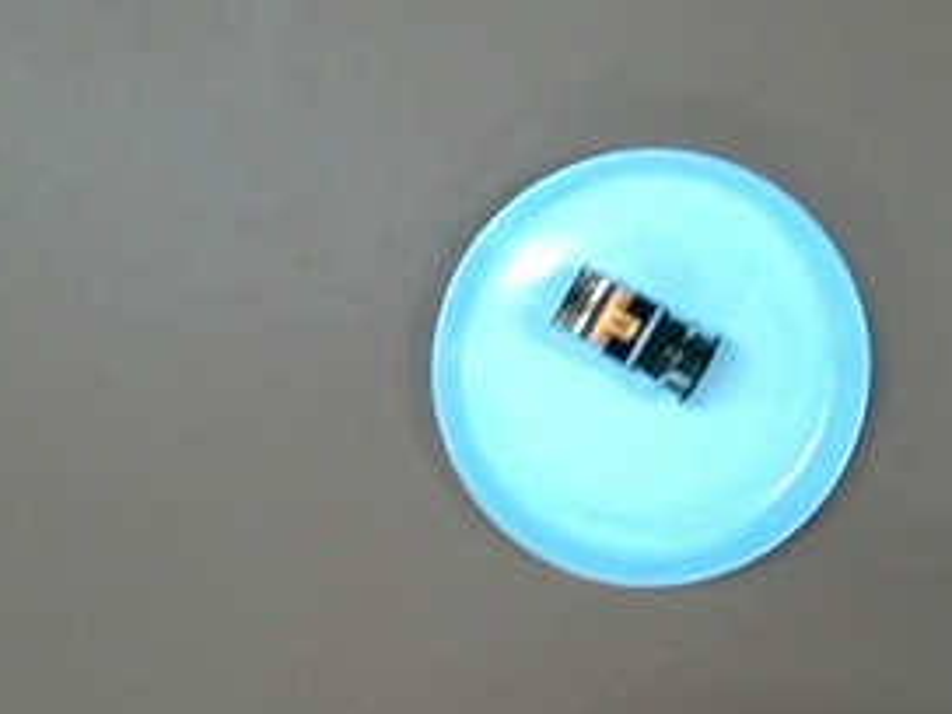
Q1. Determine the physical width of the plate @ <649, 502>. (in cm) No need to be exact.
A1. Just about 19cm.

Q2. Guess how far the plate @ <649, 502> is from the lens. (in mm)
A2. The depth is 594mm.

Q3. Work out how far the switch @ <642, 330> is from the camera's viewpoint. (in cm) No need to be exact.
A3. Looks like 56cm.

